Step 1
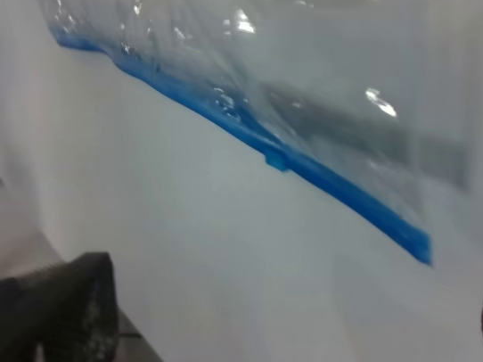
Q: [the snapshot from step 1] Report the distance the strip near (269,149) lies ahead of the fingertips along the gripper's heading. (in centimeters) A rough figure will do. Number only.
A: 8
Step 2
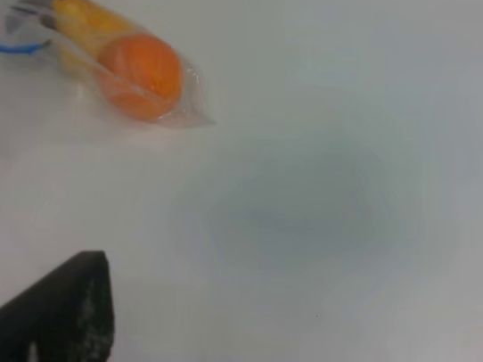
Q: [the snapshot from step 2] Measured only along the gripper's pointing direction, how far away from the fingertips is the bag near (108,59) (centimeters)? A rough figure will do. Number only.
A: 38
